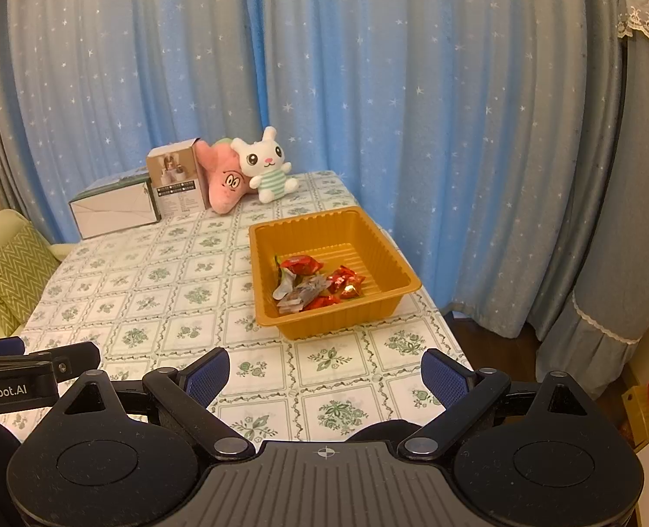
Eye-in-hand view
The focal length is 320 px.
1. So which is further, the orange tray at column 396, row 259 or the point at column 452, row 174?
the point at column 452, row 174
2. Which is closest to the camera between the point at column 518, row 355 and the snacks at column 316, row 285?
the snacks at column 316, row 285
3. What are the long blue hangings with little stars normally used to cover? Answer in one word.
Windows
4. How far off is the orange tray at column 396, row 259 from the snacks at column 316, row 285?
0.124 m
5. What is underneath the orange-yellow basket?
a tablecloth with green leafy patterns
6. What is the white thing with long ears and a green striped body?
It is a plush toy that looks like a bunny.
